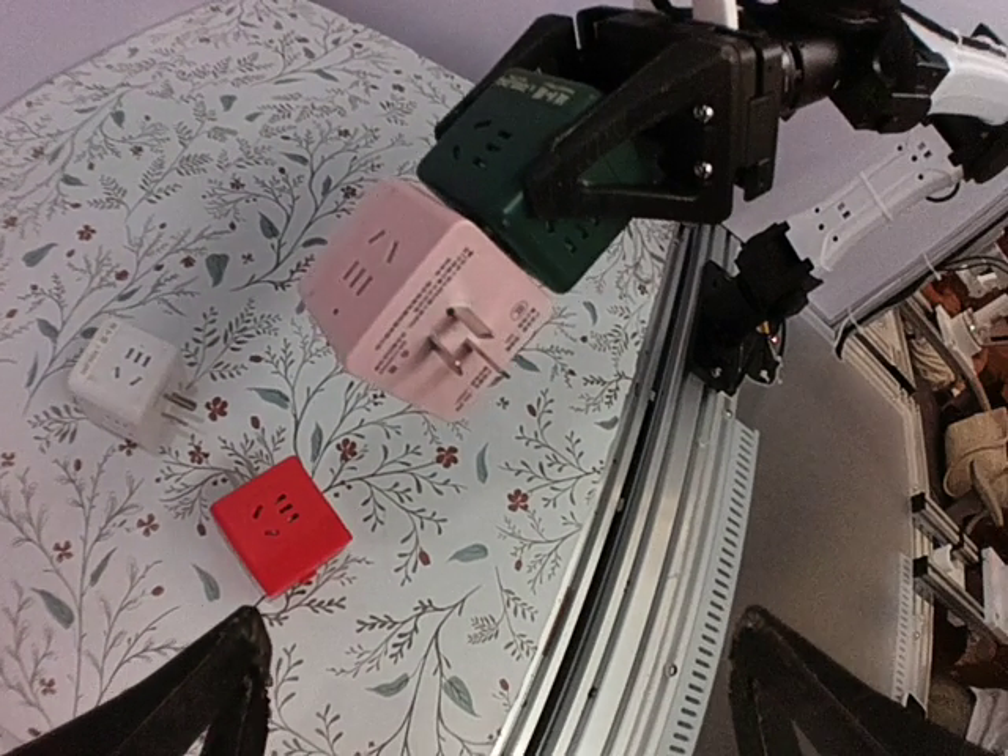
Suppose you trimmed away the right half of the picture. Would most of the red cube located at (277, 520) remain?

Yes.

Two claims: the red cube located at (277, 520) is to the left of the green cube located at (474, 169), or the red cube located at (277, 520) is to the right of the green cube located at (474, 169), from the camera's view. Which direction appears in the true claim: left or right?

Left.

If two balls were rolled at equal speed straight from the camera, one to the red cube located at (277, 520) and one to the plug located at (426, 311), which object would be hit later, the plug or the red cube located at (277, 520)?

The red cube.

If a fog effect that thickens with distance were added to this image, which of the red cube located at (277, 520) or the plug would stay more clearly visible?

The plug.

